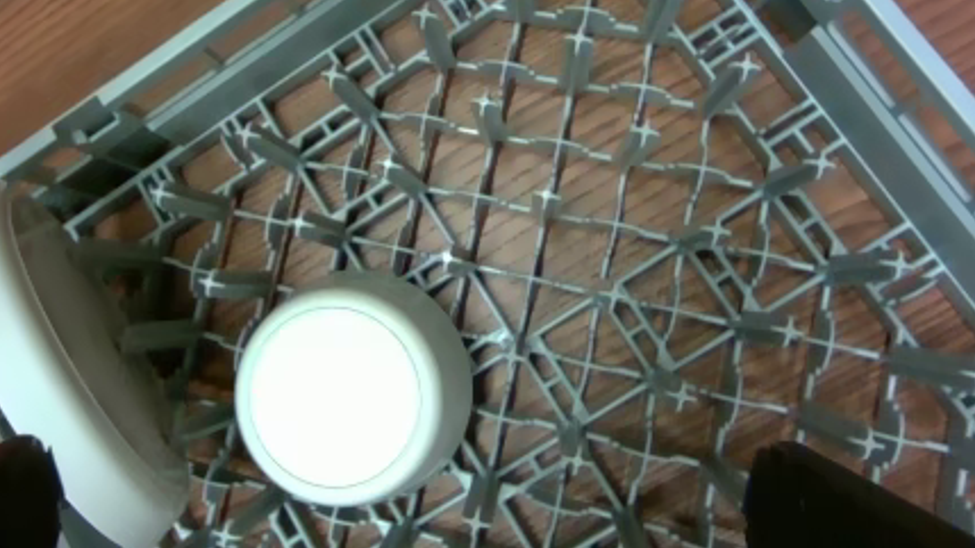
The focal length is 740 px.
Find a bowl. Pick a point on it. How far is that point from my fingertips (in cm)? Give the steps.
Where the fingertips would meet: at (398, 479), depth ≈ 9.5 cm
Bowl: at (342, 399), depth ≈ 33.7 cm
Forward = object depth − fingertip depth = 33.7 − 9.5 = 24.2 cm
Right of the fingertips ≈ -2.6 cm
Down from the fingertips ≈ 5.2 cm
Distance = √(forward² + right² + down²) = √(24.2² + (-2.6)² + 5.2²) = 24.9 cm
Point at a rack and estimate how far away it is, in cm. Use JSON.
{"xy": [703, 144], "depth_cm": 40.6}
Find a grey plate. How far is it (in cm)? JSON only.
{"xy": [46, 374], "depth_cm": 25.8}
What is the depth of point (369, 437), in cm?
33.4
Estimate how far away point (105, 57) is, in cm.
49.2
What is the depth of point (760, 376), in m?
0.39
